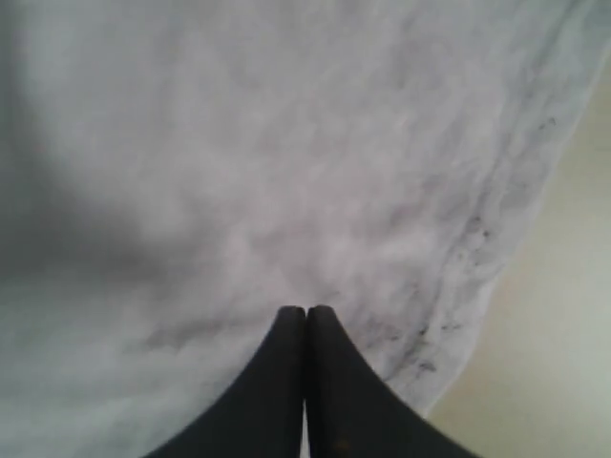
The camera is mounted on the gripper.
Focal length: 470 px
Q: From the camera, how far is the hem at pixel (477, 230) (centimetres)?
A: around 16.0 cm
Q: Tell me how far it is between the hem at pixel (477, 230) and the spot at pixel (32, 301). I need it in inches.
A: around 5.5 in
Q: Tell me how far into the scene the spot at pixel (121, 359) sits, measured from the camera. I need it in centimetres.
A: around 14.5 cm
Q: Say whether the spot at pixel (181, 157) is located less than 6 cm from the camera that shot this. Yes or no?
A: no
